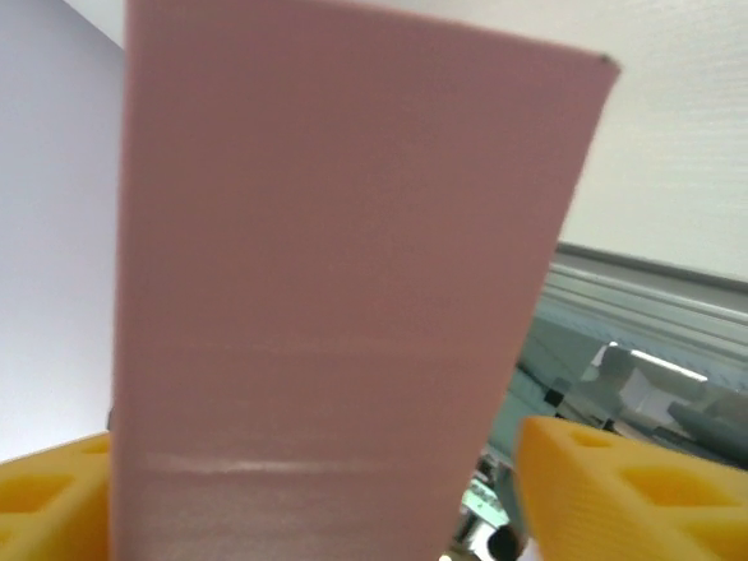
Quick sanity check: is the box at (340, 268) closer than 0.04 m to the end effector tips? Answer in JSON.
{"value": false}
